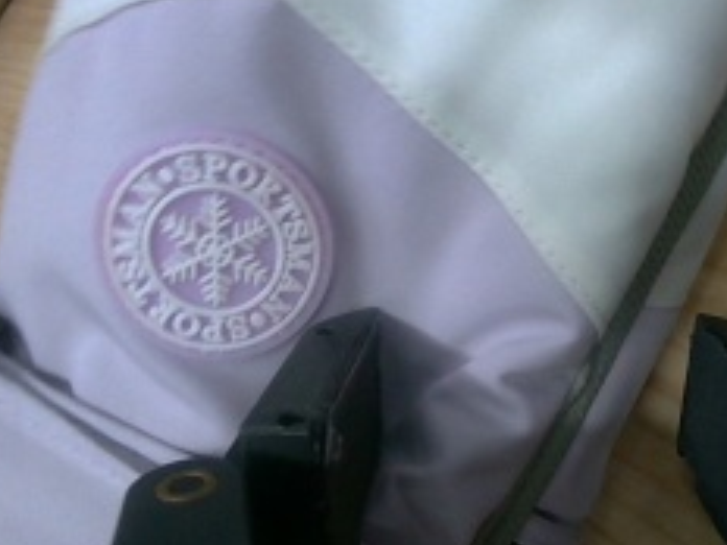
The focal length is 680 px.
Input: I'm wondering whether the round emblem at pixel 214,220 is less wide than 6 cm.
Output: yep
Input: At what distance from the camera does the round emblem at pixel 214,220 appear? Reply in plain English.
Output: Relative to the camera, the round emblem at pixel 214,220 sits at a depth of 9.4 cm.
